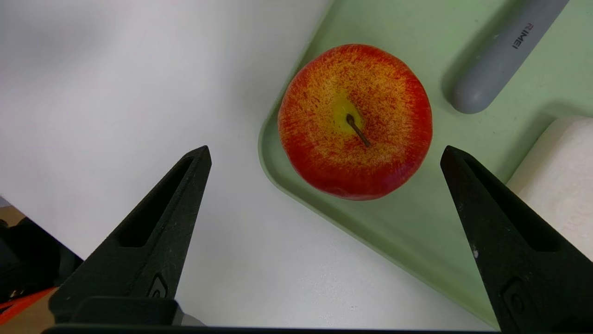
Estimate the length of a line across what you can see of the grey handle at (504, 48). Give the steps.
Physical size ≈ 2.2 cm
Edges: (489, 36), (522, 63)
Size in the image = √((522 − 489)² + (63 − 36)²) = 43 px
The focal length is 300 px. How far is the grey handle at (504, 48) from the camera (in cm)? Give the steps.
Depth = focal length × physical size / size in the image = 300 × 2.2 / 43 = 15.3 cm
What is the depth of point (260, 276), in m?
0.23
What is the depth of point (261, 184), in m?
0.23
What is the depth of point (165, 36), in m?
0.23
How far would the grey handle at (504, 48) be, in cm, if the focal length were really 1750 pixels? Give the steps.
Depth = focal length × physical size / size in the image = 1750 × 2.2 / 43 = 89.5 cm
